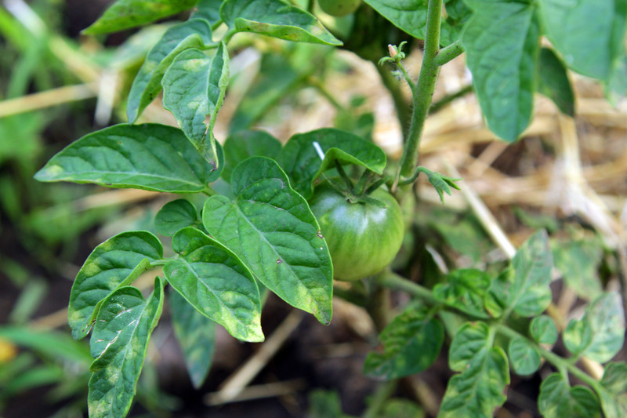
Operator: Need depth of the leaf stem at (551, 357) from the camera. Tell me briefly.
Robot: Depth: 39.8 cm.
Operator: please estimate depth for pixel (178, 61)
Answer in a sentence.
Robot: It's roughly 34.3 cm from the lens.
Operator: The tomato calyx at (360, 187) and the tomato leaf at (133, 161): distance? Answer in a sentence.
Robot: My estimate is 12.0 cm.
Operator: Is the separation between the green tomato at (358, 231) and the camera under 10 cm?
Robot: no
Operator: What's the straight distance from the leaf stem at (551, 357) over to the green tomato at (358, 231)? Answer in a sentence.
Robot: It comes to 14.2 cm.
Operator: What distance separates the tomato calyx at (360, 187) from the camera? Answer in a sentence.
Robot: The camera is 36.2 cm from the tomato calyx at (360, 187).
